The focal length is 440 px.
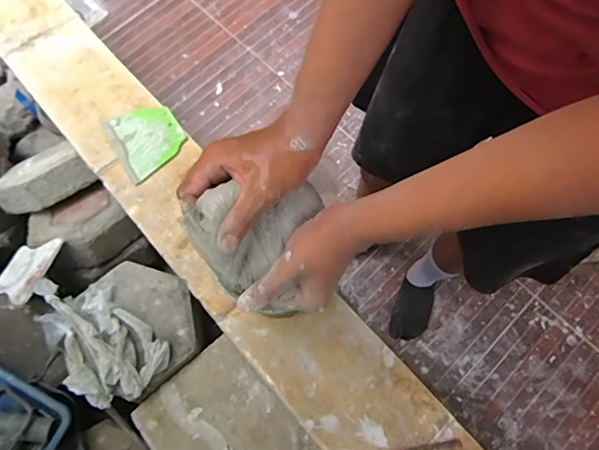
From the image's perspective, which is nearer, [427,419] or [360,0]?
[360,0]

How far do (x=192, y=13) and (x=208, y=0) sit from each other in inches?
3.03

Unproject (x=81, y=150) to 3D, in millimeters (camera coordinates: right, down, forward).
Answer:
(-335, -114, 691)

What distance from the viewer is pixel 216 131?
54.43 inches

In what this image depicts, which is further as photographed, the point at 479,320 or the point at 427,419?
the point at 479,320

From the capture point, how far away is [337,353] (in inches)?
22.47

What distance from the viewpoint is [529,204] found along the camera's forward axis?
0.295 m

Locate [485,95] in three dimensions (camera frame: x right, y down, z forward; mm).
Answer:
(212, -147, 487)

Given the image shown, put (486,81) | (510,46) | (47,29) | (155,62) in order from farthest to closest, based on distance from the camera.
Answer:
(155,62)
(47,29)
(486,81)
(510,46)

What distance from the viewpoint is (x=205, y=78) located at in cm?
145.0

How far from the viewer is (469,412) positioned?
107.7 cm

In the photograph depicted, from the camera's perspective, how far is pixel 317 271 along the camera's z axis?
363 millimetres

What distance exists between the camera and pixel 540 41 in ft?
1.149

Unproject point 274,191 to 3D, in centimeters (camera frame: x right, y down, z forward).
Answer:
(-1.9, -2.5, 33.8)

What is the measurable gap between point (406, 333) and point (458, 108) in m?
0.759

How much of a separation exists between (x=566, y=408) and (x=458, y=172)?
1.043 metres

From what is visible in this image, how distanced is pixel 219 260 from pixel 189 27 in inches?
54.70

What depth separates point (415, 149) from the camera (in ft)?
2.077

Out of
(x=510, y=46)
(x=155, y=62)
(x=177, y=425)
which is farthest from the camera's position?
(x=155, y=62)

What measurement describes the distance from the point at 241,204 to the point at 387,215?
0.116m

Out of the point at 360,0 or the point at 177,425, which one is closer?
the point at 360,0

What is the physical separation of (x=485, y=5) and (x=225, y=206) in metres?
0.300

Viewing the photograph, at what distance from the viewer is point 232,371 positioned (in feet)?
2.267
